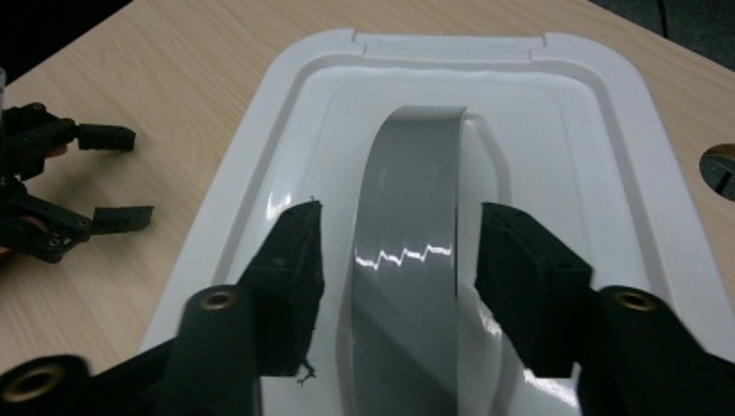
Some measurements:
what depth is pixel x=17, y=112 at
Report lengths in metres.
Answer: Roughly 0.284m.
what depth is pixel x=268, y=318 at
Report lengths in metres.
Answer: Roughly 0.072m.
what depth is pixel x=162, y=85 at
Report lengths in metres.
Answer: Roughly 0.374m.
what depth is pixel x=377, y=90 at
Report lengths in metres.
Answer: Roughly 0.203m.
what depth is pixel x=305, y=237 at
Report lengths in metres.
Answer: Roughly 0.085m.
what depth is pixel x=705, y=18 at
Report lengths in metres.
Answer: Roughly 1.120m.
